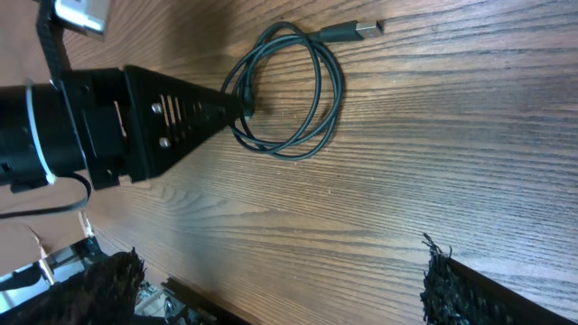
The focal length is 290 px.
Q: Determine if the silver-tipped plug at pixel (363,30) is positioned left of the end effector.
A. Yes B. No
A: B.
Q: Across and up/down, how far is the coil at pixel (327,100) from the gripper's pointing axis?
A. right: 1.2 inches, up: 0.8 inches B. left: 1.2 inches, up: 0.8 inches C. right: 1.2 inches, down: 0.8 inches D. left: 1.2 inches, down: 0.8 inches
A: A.
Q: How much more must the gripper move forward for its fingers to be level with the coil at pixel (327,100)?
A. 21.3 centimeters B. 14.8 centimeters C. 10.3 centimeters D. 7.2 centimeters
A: B.
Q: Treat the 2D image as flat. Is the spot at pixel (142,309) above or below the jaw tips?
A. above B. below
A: B.
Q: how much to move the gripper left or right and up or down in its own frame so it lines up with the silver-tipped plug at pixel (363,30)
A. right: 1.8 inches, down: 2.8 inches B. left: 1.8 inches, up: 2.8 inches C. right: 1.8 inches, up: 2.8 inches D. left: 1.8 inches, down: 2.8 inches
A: C.
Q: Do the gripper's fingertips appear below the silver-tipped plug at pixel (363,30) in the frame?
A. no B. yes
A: B.
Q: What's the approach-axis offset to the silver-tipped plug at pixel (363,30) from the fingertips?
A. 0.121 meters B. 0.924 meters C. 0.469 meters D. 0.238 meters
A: A.
